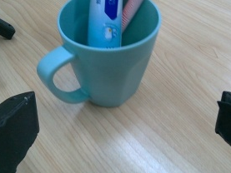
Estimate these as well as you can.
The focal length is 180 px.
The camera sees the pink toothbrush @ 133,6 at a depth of 6.7 in.
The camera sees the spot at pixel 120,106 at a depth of 8.5 in.
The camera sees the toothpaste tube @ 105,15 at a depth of 5.8 in.
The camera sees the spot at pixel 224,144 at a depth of 7.6 in.
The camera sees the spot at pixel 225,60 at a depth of 10.2 in.
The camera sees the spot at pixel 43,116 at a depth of 8.1 in.
